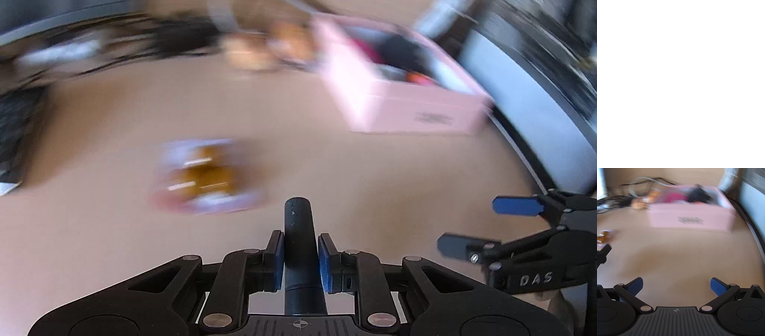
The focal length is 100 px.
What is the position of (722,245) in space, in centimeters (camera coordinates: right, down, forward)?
(9.2, -1.6, 21.7)

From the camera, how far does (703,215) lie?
0.22 metres

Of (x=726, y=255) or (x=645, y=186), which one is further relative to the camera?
(x=645, y=186)

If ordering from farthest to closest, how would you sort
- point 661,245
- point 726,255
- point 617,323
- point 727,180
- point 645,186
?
point 645,186
point 727,180
point 661,245
point 726,255
point 617,323

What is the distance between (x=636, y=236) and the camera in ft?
0.81

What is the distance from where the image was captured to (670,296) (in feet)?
0.49

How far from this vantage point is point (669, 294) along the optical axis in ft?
0.50

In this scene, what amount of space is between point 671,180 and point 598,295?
456 mm

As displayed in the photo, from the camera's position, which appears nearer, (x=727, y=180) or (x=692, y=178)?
(x=727, y=180)

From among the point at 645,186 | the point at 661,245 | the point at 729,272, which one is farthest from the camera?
the point at 645,186

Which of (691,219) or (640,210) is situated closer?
(691,219)

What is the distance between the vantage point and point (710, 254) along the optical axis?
0.659 ft

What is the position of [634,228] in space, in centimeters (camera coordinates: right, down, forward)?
(-13.2, -6.8, 27.0)

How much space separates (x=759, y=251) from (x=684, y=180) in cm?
37.8

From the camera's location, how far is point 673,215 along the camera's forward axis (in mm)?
229

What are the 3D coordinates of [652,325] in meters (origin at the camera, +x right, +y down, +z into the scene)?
(-0.014, 0.037, 0.041)

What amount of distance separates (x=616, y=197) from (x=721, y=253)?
23.18 inches

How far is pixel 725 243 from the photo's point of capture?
0.22 m

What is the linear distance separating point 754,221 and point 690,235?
0.18 meters

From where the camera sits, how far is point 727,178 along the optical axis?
0.930 ft

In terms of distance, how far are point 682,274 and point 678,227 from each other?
0.13m

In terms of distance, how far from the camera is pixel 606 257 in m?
0.20

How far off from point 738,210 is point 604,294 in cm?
40.2
